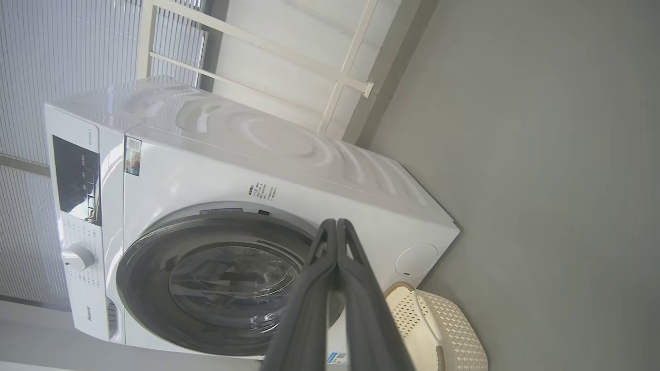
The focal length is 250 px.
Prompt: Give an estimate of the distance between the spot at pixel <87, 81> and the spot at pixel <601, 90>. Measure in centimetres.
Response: 159.7 centimetres

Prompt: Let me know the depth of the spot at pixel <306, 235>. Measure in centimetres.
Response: 44.1 centimetres

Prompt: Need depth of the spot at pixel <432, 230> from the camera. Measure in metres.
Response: 0.518 metres

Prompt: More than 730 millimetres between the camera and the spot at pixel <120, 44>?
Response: yes

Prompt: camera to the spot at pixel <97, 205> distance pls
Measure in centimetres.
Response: 42.5 centimetres

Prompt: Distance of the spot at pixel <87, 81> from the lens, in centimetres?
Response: 102.0 centimetres

